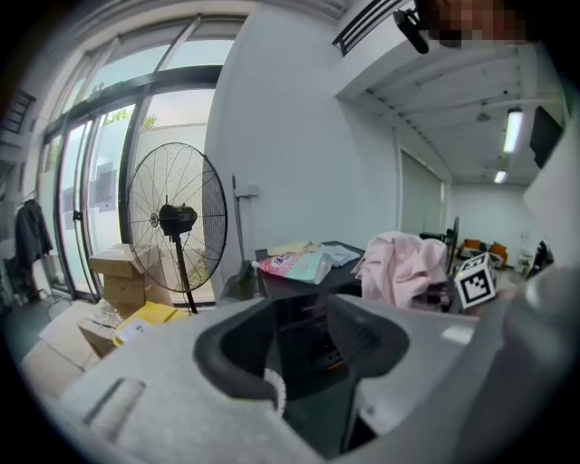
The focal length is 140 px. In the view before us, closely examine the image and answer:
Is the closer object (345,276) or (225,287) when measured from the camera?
(345,276)

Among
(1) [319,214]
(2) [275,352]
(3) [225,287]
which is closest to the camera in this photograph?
(2) [275,352]

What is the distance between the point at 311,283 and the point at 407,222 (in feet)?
7.950

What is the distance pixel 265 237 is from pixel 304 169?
654 millimetres

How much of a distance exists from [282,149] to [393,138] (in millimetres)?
1834

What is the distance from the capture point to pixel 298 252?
648 millimetres

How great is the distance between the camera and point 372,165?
1.410 m

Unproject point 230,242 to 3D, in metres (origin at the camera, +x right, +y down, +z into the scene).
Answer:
(-0.480, 0.093, 0.957)

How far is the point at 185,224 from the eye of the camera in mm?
633

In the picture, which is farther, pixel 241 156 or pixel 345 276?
pixel 241 156

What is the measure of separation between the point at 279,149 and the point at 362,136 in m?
1.055

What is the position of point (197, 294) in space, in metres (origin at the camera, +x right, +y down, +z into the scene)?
(-1.051, 0.689, 1.200)

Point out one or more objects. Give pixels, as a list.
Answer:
- pink garment [399,267]

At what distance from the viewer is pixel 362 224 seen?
1.434 meters

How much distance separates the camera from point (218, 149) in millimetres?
833

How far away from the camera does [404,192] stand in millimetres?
1821

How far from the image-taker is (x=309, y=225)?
118.7 cm

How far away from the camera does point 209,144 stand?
0.800 metres
